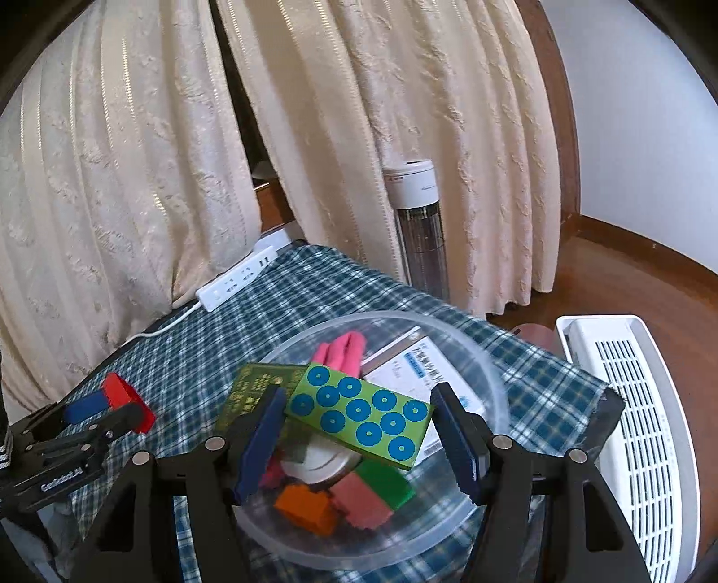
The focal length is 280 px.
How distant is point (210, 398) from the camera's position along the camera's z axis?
283 millimetres

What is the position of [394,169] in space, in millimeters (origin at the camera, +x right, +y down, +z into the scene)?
(73, -316, 535)

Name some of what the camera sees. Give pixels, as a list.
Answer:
- clear bowl [489, 390]

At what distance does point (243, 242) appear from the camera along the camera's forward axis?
478 mm

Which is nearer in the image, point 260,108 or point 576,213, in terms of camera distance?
point 260,108

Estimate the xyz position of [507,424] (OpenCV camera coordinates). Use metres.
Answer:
(0.091, 0.068, 0.146)

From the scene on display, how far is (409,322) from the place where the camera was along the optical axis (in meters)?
0.252

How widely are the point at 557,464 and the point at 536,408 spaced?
0.132 meters

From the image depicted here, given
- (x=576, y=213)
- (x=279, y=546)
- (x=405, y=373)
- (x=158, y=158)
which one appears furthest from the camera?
(x=576, y=213)

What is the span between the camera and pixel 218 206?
0.402 meters

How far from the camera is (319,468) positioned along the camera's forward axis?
0.160 m

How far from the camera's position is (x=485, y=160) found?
77.7 cm

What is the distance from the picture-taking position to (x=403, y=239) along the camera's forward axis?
0.616 metres

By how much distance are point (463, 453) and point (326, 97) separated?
22.57 inches

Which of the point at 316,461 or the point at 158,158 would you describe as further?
the point at 158,158

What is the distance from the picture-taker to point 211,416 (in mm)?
261

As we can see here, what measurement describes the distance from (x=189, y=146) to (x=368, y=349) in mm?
439

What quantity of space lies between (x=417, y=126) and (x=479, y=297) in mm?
652
